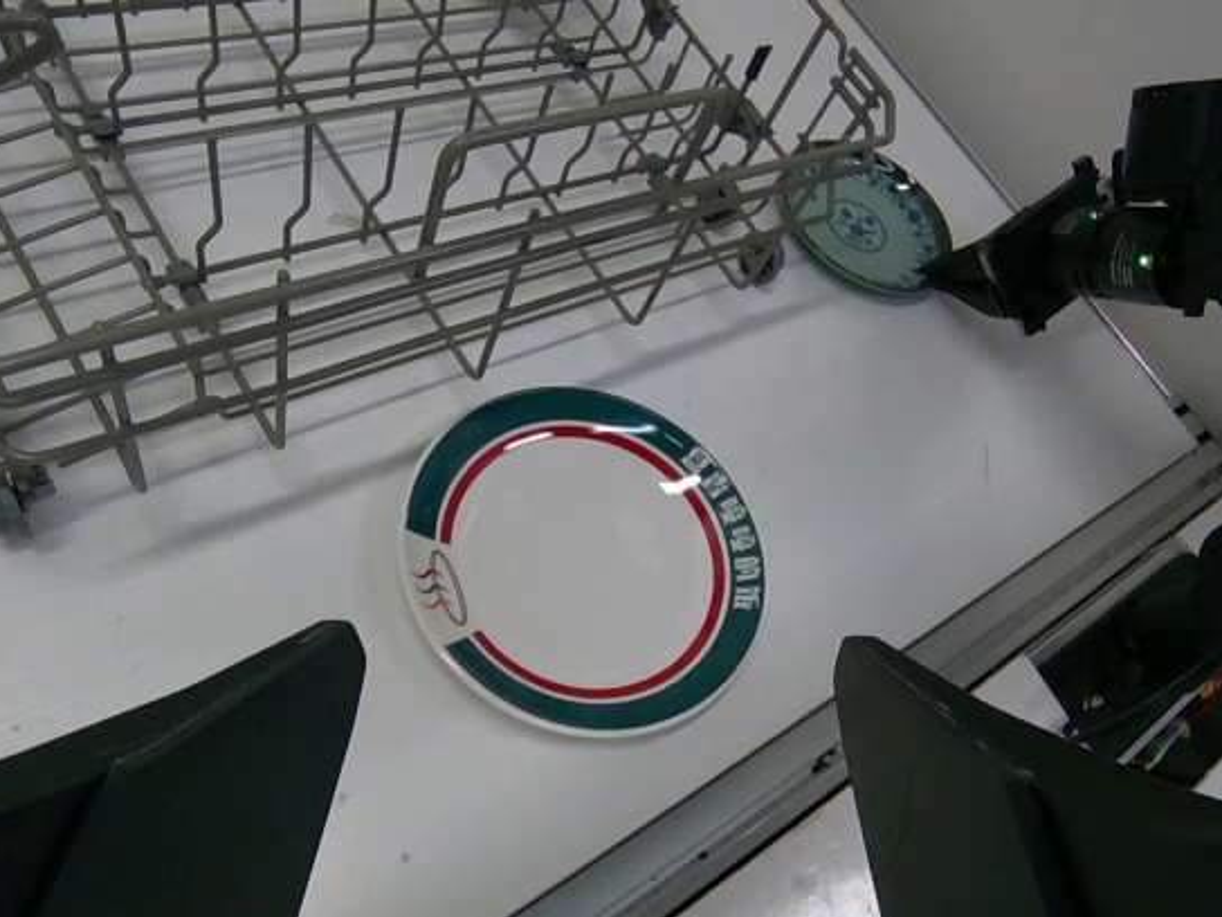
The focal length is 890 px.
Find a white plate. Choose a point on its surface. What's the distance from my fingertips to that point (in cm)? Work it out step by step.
Where the fingertips would meet: pixel (592, 646), depth ≈ 14.9 cm
White plate: pixel (580, 572), depth ≈ 47.1 cm
Forward = object depth − fingertip depth = 47.1 − 14.9 = 32.2 cm
Right of the fingertips ≈ -2.0 cm
Down from the fingertips ≈ -0.4 cm
Total distance = √(forward² + right² + down²) = √(32.2² + (-2.0)² + (-0.4)²) = 32.3 cm
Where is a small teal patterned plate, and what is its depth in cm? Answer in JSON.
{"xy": [886, 225], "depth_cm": 69.6}
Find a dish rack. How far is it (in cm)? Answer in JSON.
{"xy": [138, 268], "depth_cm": 40.7}
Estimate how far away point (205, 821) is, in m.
0.098
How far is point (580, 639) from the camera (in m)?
0.455
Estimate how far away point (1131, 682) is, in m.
0.564
